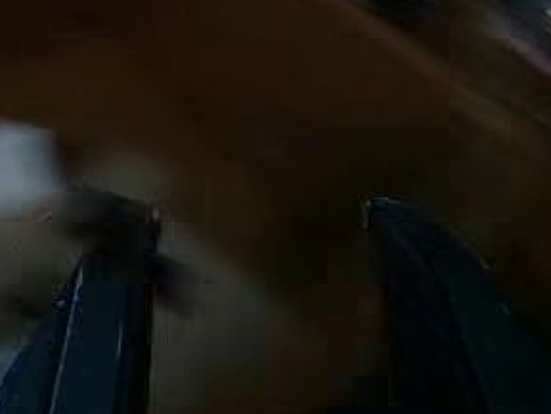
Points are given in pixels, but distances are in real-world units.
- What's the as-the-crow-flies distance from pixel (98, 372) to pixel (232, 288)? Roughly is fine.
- 303 millimetres.
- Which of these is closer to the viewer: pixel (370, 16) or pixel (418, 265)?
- Pixel (418, 265).
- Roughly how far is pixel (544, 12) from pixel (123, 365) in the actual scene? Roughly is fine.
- 492 millimetres.
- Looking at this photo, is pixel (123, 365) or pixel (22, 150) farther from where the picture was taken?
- Pixel (22, 150).
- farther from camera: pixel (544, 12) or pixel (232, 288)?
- Pixel (544, 12).
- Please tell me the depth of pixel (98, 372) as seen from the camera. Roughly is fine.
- 75 millimetres.
